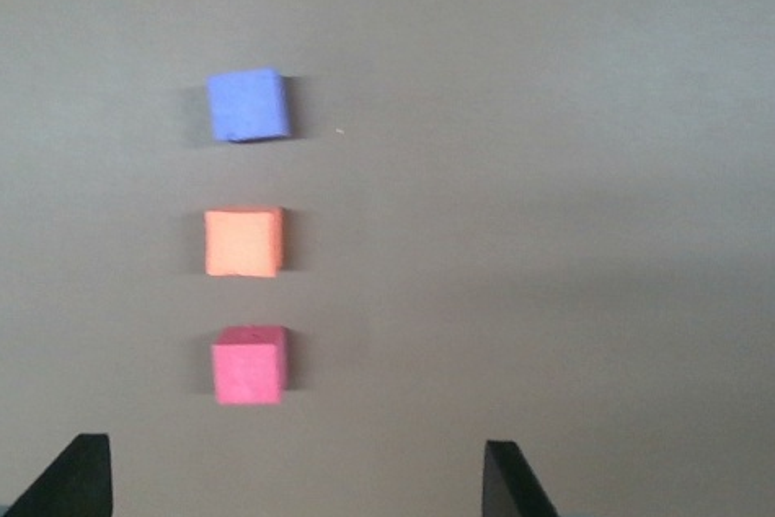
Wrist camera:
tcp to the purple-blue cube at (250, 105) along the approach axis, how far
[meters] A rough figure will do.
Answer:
That'd be 0.41 m.
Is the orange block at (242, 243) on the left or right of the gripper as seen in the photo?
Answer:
For the orange block at (242, 243), it's left.
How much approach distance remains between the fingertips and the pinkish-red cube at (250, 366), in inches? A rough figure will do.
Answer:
Roughly 17 in ahead of the tips.
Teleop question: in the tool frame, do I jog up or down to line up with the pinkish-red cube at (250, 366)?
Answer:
It's down in the gripper's frame.
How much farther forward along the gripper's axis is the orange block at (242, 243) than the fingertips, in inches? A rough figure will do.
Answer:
About 16 in along the axis.
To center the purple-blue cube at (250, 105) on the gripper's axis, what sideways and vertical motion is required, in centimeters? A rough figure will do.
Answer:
Go 7 cm left and 14 cm up.
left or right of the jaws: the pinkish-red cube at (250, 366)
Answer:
Should be left.
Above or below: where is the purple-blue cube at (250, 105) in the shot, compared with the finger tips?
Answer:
In the shot, the purple-blue cube at (250, 105) is above the finger tips.
